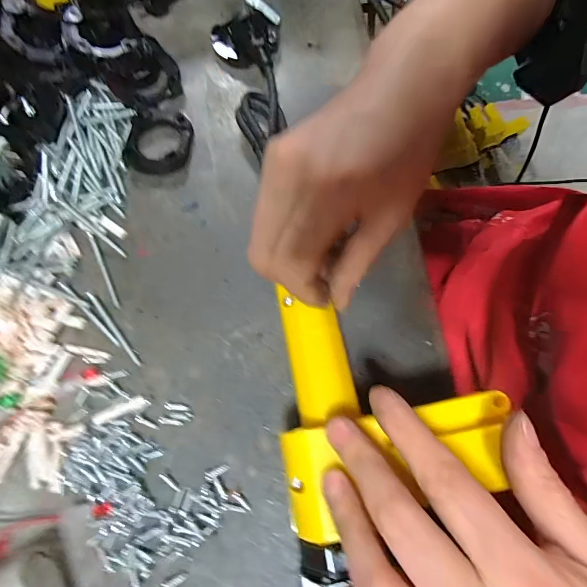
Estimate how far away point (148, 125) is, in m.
0.274
